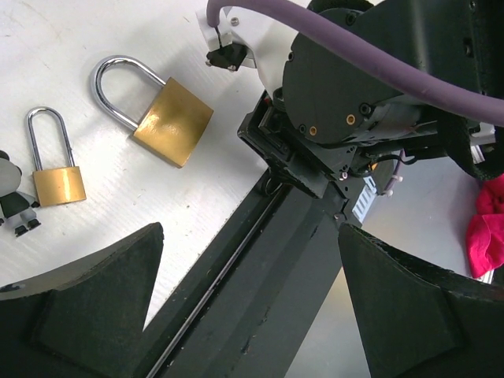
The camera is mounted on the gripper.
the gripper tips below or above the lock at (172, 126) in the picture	Below
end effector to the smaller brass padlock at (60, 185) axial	2.4 inches
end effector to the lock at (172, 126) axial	5.2 inches
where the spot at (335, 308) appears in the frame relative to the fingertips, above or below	Below
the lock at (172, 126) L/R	Left
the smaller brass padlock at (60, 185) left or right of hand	Left
